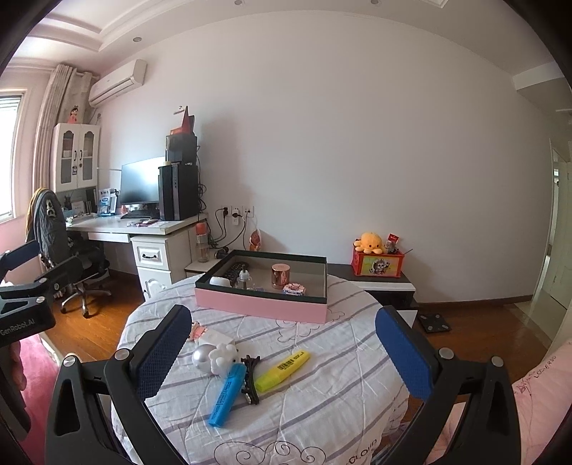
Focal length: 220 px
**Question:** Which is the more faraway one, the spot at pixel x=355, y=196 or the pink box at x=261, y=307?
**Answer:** Measured from the camera, the farther of the spot at pixel x=355, y=196 and the pink box at x=261, y=307 is the spot at pixel x=355, y=196.

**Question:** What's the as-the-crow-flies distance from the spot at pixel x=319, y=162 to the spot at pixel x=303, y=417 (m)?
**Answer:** Straight-line distance, the spot at pixel x=319, y=162 to the spot at pixel x=303, y=417: 1.5 m.

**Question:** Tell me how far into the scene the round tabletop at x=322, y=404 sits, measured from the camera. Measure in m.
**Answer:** The z-distance from the camera to the round tabletop at x=322, y=404 is 0.2 m.

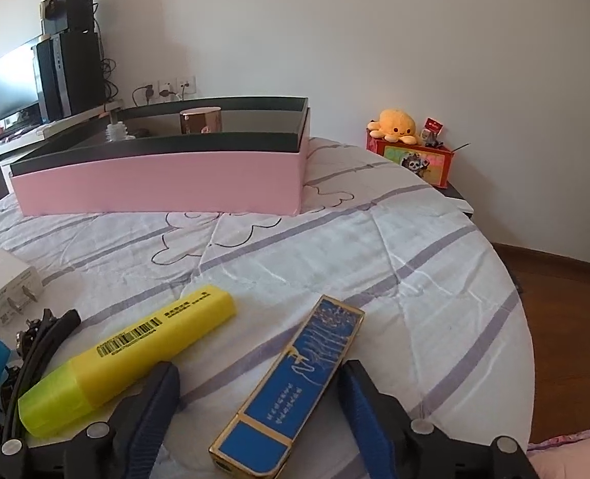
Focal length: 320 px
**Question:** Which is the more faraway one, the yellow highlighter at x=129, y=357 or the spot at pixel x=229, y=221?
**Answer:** Measured from the camera, the farther of the yellow highlighter at x=129, y=357 and the spot at pixel x=229, y=221 is the spot at pixel x=229, y=221.

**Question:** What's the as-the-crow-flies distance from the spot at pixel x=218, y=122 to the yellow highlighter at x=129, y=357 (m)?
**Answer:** Straight-line distance, the spot at pixel x=218, y=122 to the yellow highlighter at x=129, y=357: 0.3 m.

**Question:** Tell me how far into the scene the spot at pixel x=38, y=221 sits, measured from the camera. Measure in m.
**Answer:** The z-distance from the camera to the spot at pixel x=38, y=221 is 0.2 m.

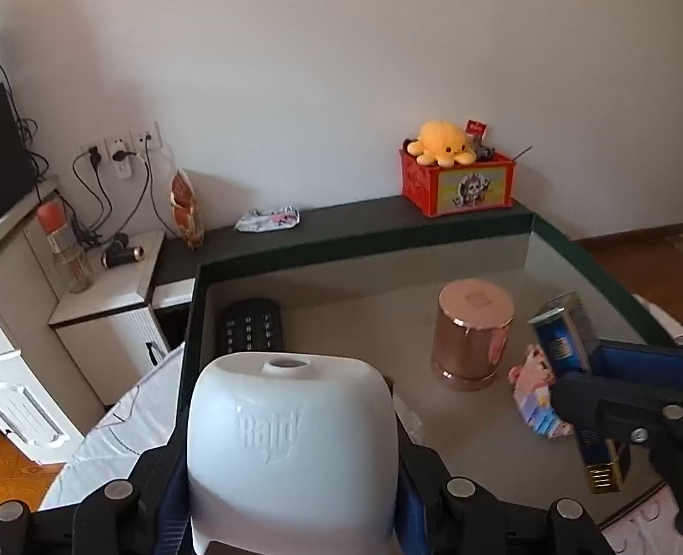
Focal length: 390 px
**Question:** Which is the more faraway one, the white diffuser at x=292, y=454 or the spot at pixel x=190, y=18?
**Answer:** Measured from the camera, the farther of the white diffuser at x=292, y=454 and the spot at pixel x=190, y=18 is the spot at pixel x=190, y=18.

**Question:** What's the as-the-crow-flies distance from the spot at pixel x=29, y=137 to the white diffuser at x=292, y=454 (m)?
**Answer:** Straight-line distance, the spot at pixel x=29, y=137 to the white diffuser at x=292, y=454: 1.3 m.

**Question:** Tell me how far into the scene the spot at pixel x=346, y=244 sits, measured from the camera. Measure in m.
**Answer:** The z-distance from the camera to the spot at pixel x=346, y=244 is 0.3 m.

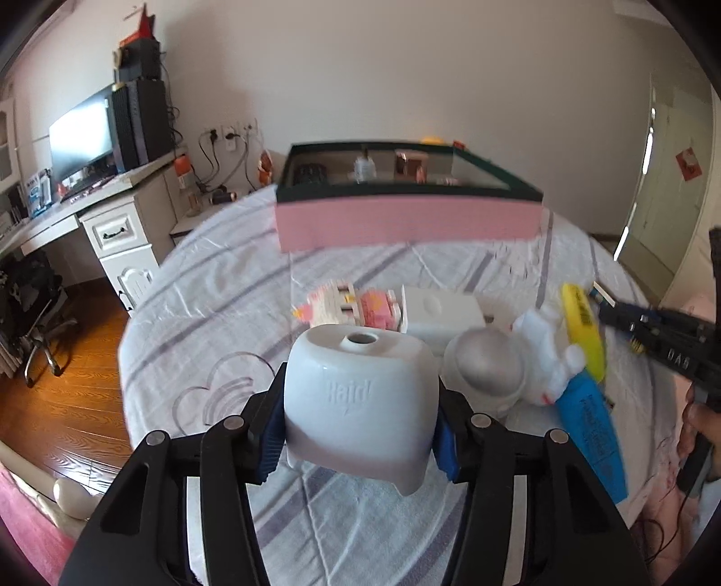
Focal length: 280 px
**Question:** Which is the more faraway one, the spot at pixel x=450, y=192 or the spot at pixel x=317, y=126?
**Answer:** Measured from the camera, the farther of the spot at pixel x=450, y=192 and the spot at pixel x=317, y=126 is the spot at pixel x=317, y=126.

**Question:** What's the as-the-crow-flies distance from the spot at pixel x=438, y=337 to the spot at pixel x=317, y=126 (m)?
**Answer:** Straight-line distance, the spot at pixel x=438, y=337 to the spot at pixel x=317, y=126: 1.3 m.

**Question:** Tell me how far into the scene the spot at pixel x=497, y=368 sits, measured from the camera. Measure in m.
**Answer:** The z-distance from the camera to the spot at pixel x=497, y=368 is 0.1 m.

